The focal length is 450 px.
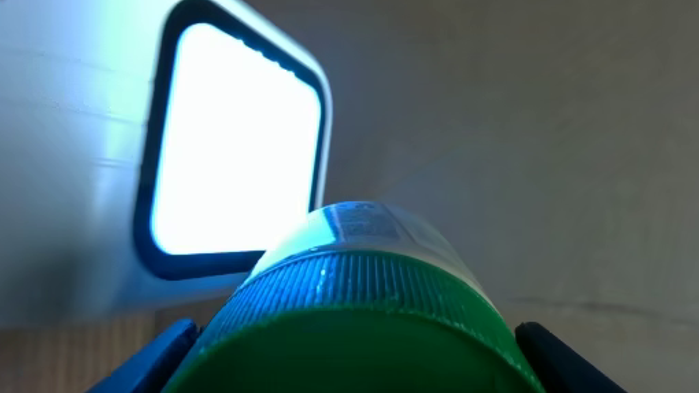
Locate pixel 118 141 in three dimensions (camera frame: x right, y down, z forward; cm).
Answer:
(-5.0, -1.2, 9.8)

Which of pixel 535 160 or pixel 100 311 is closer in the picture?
pixel 100 311

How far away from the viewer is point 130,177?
101 mm

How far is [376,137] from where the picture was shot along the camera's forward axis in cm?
21.9

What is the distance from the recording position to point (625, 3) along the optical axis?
19.9 cm

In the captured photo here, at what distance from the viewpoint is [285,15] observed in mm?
232

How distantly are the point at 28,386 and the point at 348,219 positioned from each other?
13.7cm

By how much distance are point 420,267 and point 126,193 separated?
0.219 feet

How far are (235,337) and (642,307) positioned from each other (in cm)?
19.5

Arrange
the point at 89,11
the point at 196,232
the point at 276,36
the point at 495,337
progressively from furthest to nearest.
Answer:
1. the point at 276,36
2. the point at 196,232
3. the point at 89,11
4. the point at 495,337

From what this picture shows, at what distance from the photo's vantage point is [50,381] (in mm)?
171

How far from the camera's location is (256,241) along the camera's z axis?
0.142m

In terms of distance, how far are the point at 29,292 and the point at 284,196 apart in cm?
7.7

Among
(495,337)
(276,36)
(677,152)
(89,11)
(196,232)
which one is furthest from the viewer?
(677,152)

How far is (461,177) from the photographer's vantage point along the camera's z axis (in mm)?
209

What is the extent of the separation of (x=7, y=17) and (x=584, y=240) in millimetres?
211

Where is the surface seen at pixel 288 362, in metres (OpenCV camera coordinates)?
(-0.009, 0.024, 0.064)

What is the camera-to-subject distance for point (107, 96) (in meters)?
0.095

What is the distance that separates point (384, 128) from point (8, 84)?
157 millimetres

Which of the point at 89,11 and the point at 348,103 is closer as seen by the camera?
the point at 89,11

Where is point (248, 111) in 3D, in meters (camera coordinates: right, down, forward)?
(-0.030, -0.026, 0.135)

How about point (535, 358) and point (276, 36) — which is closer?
point (535, 358)

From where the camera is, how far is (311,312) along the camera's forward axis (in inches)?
2.49
